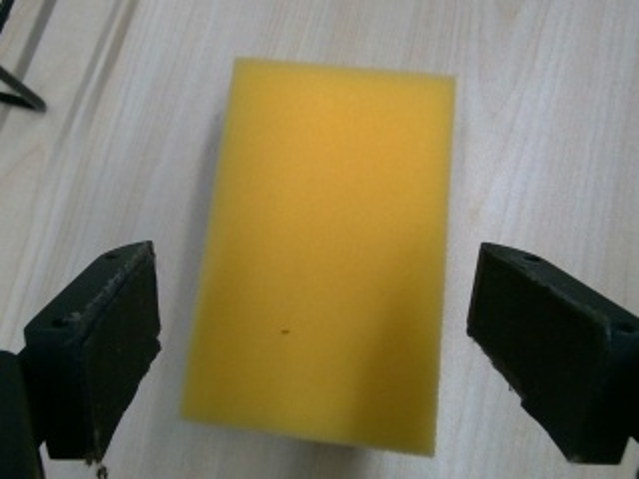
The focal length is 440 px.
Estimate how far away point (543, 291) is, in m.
0.076
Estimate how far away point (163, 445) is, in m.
0.150
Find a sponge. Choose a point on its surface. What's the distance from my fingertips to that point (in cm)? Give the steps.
Where the fingertips would meet: pixel (313, 269), depth ~ 11.4 cm
Sponge: pixel (329, 249), depth ~ 12.4 cm
Forward = object depth - fingertip depth = 12.4 - 11.4 = 1.0 cm
Right of the fingertips ~ 0.5 cm
Down from the fingertips ~ -0.5 cm
Straight-line distance = sqrt(forward**2 + right**2 + down**2) = sqrt(1.0**2 + 0.5**2 + (-0.5)**2) = 1.2 cm
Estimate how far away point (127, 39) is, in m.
0.178
